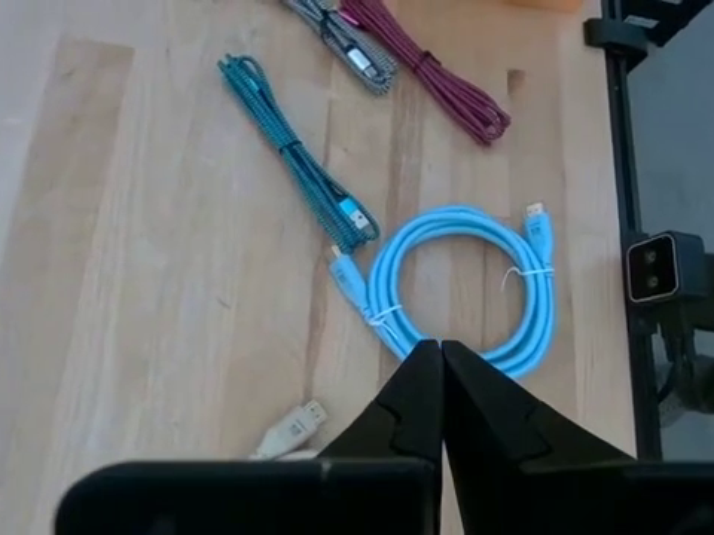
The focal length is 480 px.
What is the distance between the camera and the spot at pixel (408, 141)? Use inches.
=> 14.3 inches.
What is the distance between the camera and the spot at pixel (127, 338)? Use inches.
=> 12.0 inches.
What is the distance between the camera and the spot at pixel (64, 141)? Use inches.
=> 13.0 inches.
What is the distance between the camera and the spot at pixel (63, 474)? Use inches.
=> 11.1 inches.
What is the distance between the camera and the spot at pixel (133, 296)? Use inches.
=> 12.2 inches.
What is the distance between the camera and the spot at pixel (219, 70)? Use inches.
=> 14.1 inches.
